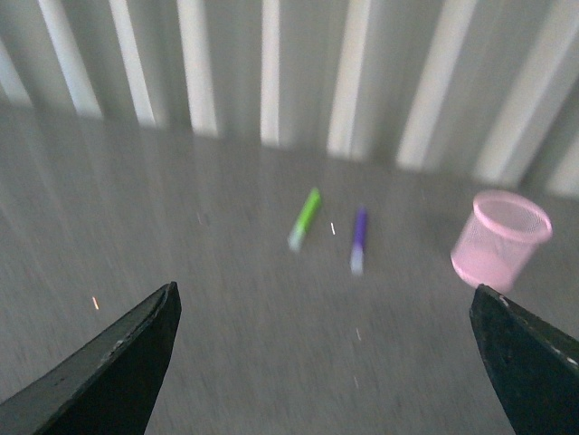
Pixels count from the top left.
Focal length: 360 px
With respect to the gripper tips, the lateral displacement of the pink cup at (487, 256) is 23.5 cm to the right.
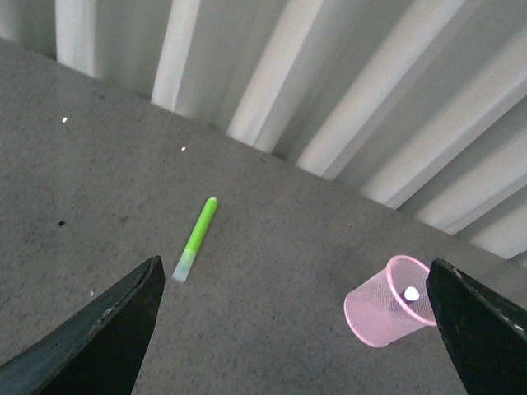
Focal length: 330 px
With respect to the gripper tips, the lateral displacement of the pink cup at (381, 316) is 13.1 cm to the right.
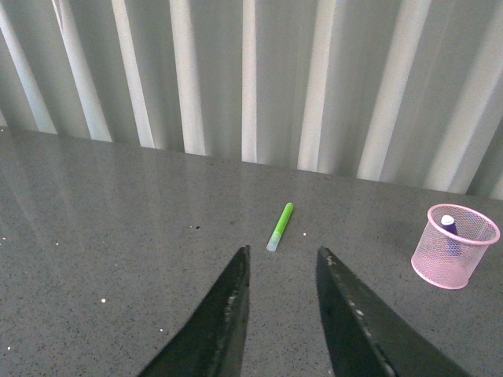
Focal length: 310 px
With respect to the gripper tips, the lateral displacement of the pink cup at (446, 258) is 26.1 cm to the right.
